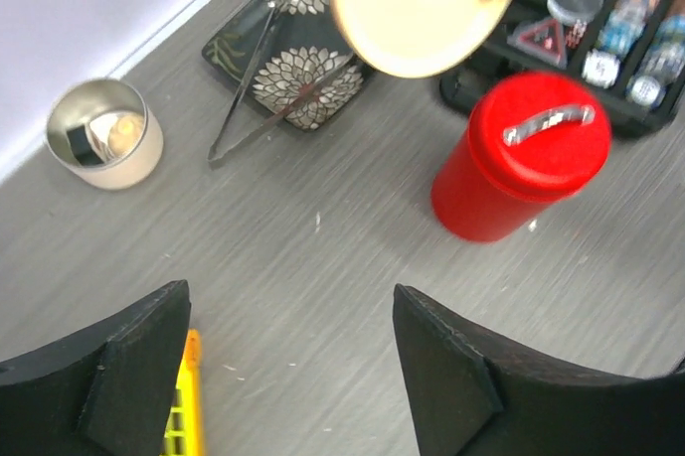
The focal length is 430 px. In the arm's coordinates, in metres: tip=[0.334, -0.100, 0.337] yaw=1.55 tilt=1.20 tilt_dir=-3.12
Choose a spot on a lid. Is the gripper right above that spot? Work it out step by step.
Lid: pixel (538, 133)
Spot straight below the gripper: (325, 354)
Error right in the image ≈ 0.176 m
Error up in the image ≈ 0.156 m
Image right, in the arm's axes = (cos(yaw), sin(yaw)) = (cos(1.55), sin(1.55)) = (0.021, 1.000)
Image up, in the arm's axes = (-sin(yaw), cos(yaw)) = (-1.000, 0.021)
Move = error right × image right + error up × image up = 0.176 × (0.021, 1.000) + 0.156 × (-1.000, 0.021) = (-0.152, 0.179) m
New position = tip + move = (0.334, -0.100) + (-0.152, 0.179) = (0.182, 0.079) m
Distance to move = √((-0.152)² + 0.179²) = 0.235 m
Lined up (within 0.02 m)? 0.235 ≥ 0.02, so no
